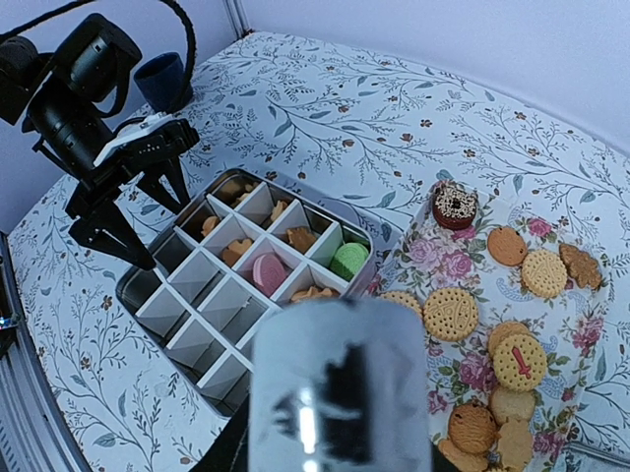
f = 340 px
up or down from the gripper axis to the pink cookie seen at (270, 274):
down
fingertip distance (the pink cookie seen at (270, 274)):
7.3 in
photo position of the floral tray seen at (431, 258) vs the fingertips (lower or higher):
higher
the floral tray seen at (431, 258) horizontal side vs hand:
right
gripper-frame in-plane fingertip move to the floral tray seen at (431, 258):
4.2 in to the right, then 2.4 in down
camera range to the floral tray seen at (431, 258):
11.8 in
